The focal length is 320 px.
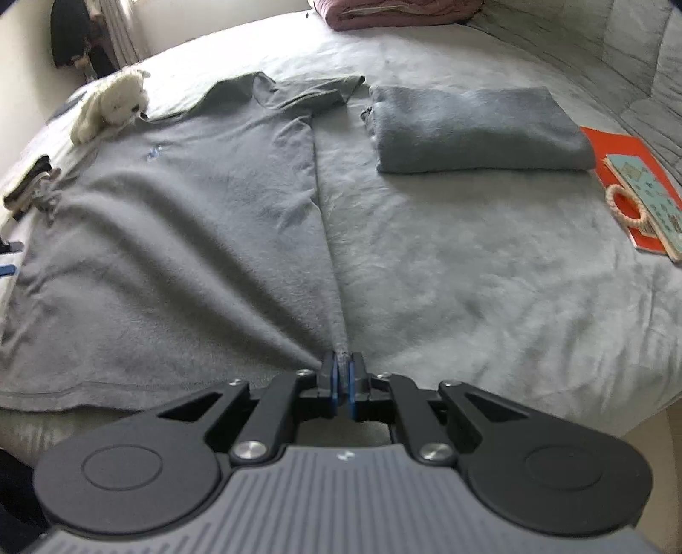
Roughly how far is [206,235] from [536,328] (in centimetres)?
28.0

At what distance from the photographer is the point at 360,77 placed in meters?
0.416

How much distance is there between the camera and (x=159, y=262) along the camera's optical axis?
0.856 feet

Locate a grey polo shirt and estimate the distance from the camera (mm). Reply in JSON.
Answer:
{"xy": [179, 222], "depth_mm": 286}

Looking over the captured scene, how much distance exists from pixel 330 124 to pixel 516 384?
350mm

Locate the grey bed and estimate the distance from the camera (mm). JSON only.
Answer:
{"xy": [468, 264], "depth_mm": 229}

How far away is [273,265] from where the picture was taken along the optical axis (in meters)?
0.242

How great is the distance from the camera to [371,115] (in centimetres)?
32.8

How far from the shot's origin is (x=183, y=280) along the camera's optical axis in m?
0.245

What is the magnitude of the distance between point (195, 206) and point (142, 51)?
104.43 inches

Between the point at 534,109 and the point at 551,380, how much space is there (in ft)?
1.019

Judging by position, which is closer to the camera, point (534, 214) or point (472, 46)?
point (534, 214)

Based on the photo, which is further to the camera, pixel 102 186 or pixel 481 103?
pixel 102 186

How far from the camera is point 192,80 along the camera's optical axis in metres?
0.601

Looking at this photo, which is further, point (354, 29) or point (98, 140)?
point (354, 29)

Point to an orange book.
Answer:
(616, 144)

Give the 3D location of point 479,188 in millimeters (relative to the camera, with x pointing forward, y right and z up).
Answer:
(275, 130, 90)

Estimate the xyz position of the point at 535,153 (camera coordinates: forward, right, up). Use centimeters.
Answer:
(26.9, 20.1, 13.6)

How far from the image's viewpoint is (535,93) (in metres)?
0.300

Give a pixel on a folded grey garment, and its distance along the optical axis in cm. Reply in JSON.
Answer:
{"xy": [472, 127], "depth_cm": 27.1}

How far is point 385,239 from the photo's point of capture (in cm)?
25.0
